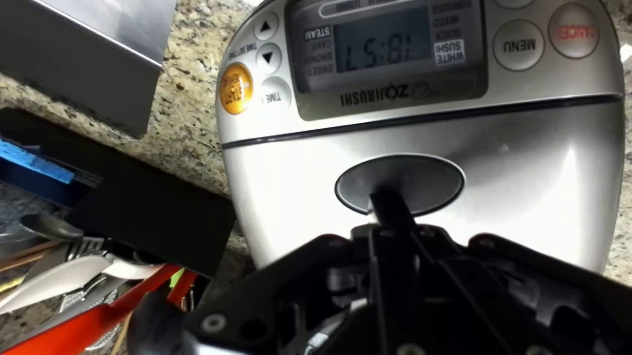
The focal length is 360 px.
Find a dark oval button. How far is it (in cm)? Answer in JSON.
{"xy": [429, 180], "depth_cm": 16.8}
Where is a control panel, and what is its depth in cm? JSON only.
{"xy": [385, 54], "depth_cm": 16.0}
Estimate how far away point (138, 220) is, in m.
0.39
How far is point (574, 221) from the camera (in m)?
0.17
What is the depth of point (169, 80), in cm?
38.1
